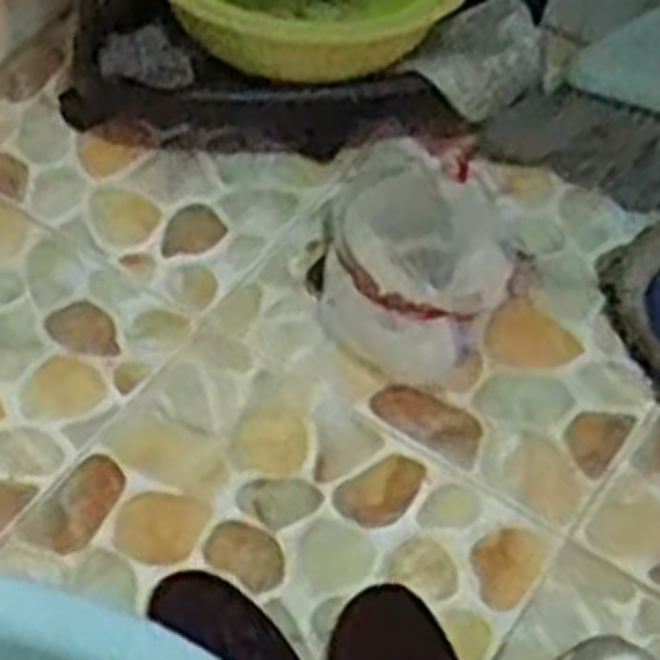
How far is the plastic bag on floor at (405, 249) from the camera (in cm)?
101.9
